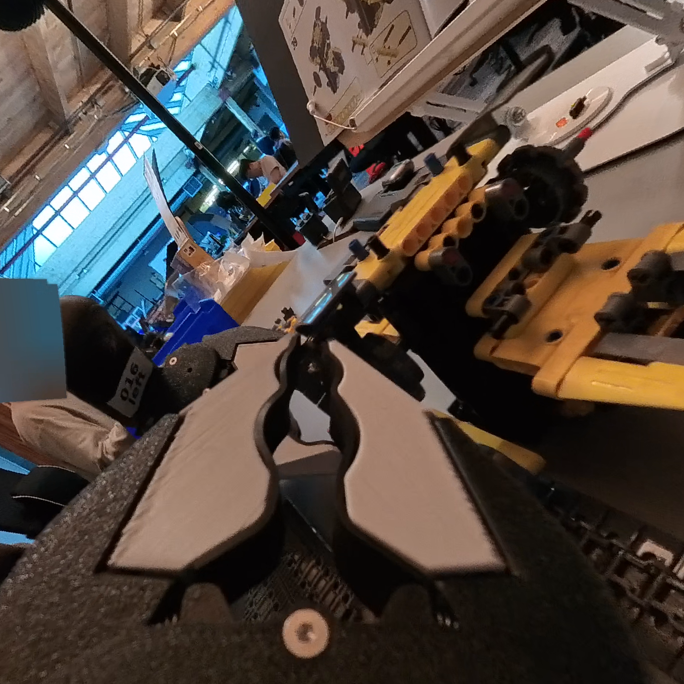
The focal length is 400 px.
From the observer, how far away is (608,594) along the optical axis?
6.0 cm

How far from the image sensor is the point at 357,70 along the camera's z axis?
1.222ft

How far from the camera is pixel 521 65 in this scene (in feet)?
8.301

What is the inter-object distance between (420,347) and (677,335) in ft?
0.258

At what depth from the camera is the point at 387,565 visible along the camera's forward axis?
0.065 meters

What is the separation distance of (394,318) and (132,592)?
12.8 centimetres

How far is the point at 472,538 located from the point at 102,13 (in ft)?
22.917

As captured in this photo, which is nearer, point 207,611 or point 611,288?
point 207,611

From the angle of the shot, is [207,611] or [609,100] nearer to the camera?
[207,611]

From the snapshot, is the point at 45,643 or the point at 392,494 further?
the point at 392,494

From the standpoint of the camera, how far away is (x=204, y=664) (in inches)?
1.74

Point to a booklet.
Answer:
(354, 4)

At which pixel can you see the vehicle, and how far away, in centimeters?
[561,288], 14.9 centimeters

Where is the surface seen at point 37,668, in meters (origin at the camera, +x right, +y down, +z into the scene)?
(-0.039, 0.042, 0.045)

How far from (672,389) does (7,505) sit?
1.668m

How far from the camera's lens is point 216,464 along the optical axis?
7.8 centimetres

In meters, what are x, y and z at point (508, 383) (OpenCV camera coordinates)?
(0.071, 0.020, 0.178)

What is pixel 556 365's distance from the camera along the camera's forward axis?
126 mm

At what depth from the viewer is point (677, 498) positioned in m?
0.146
